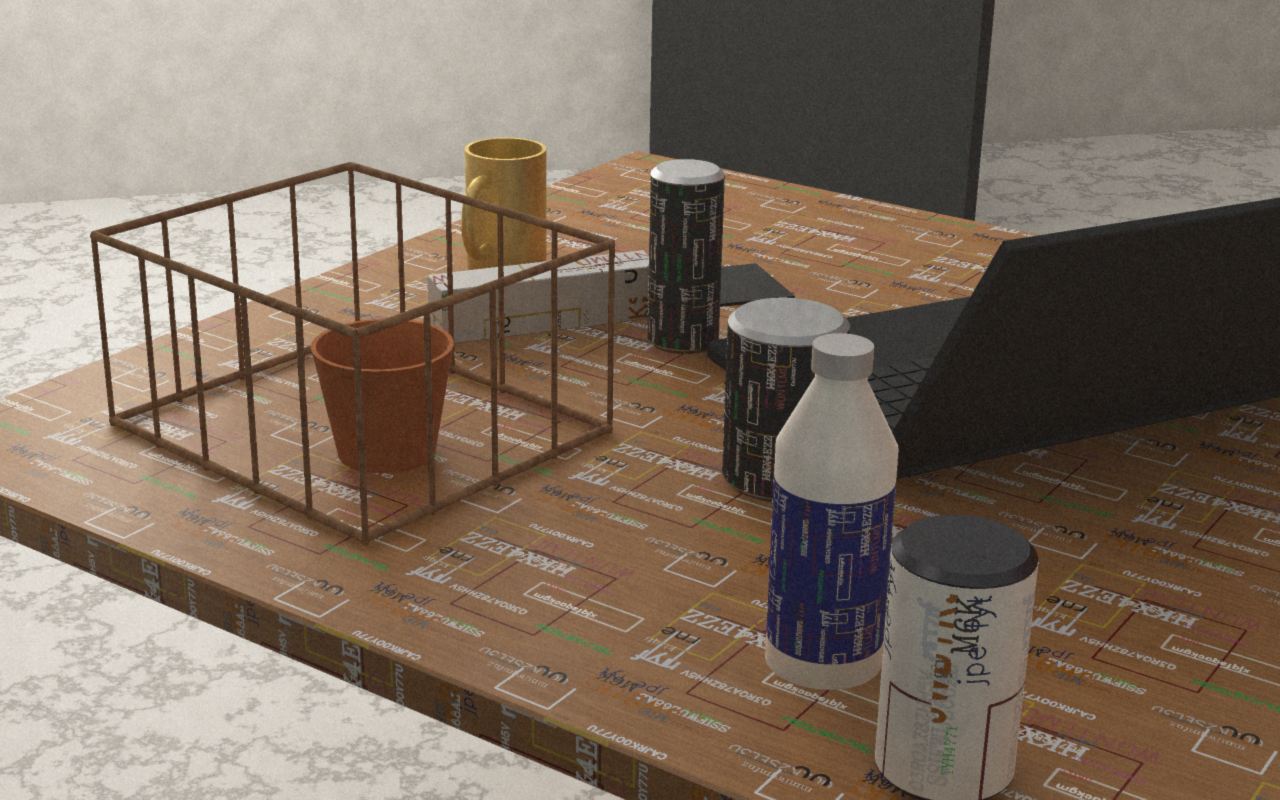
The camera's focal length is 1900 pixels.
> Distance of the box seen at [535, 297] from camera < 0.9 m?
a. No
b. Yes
a. No
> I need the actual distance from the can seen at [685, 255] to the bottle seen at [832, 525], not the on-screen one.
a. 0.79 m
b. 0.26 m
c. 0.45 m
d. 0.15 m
c. 0.45 m
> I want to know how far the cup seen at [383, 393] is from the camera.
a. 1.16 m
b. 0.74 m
a. 1.16 m
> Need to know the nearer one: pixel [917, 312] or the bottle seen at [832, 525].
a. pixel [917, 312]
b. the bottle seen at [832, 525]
b. the bottle seen at [832, 525]
